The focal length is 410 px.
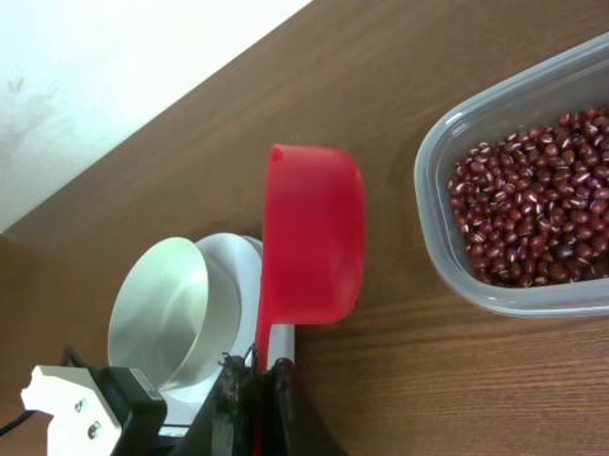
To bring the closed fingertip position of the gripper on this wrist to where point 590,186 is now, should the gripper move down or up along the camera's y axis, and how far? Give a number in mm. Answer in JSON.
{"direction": "up", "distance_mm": 54}

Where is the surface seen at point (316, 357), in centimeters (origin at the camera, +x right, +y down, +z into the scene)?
(0.8, 9.6, 30.7)

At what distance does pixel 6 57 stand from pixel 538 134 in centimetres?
64.4

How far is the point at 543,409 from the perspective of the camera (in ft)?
0.721

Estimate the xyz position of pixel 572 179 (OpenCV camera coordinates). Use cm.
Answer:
(12.8, -2.3, 20.8)

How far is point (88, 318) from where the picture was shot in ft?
1.731

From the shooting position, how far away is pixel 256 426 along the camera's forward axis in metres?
0.076

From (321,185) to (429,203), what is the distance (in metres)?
0.137

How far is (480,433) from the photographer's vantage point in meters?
0.231

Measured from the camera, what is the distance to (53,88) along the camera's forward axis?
58.1 cm

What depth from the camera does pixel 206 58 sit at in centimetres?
55.4

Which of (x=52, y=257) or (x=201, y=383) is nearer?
(x=201, y=383)

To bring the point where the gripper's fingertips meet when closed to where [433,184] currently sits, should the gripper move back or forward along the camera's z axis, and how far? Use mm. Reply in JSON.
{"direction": "forward", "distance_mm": 132}

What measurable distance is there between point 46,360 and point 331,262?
623 millimetres

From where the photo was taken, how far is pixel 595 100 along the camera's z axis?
216 mm

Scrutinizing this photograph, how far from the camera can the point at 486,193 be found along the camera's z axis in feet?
0.750

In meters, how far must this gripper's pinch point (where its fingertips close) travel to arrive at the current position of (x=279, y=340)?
0.215

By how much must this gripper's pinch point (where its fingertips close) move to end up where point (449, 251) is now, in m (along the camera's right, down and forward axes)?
(0.078, -0.023, 0.111)

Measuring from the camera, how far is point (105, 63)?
0.552m

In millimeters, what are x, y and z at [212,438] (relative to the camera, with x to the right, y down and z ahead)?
(-13, 30, 57)

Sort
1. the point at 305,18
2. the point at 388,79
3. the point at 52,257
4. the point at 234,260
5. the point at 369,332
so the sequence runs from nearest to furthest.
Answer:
1. the point at 369,332
2. the point at 234,260
3. the point at 388,79
4. the point at 305,18
5. the point at 52,257

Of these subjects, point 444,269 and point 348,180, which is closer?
point 348,180

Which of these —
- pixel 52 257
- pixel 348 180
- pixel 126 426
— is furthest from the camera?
pixel 52 257

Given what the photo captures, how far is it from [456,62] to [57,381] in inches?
13.87

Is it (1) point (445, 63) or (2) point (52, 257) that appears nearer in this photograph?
(1) point (445, 63)

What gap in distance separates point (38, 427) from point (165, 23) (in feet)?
1.787

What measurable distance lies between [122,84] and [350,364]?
521 millimetres
